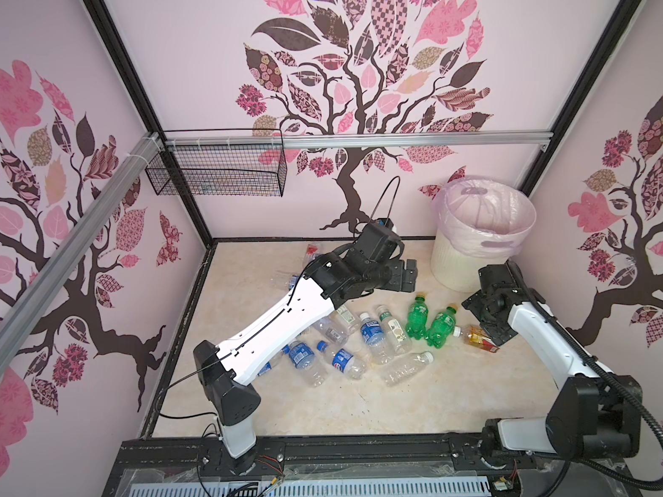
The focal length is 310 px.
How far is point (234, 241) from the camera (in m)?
1.251
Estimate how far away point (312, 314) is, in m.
0.476
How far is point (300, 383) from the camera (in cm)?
85.9
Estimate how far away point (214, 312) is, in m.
1.033
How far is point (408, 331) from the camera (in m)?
0.926
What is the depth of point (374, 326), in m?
0.921
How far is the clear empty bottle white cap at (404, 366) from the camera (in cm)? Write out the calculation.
Actual size ≈ 17.4 cm
Edge pixels: (379, 381), (430, 351)
Apparent size = √((430 - 379)² + (381 - 351)²) = 59 px
Distance from the camera = focal length × actual size / apparent size = 310 × 17.4 / 59 = 91.4 cm
